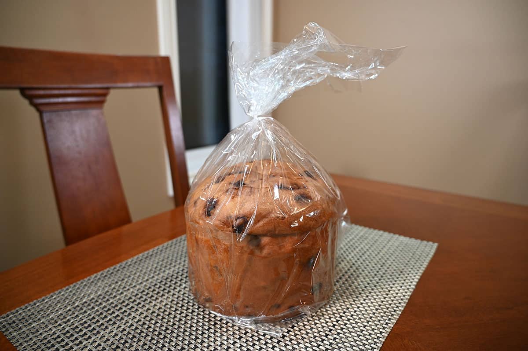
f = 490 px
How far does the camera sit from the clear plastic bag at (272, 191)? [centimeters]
50.8cm.
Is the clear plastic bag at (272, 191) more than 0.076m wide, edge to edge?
Yep.
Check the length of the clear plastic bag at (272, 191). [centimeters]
33.0cm.
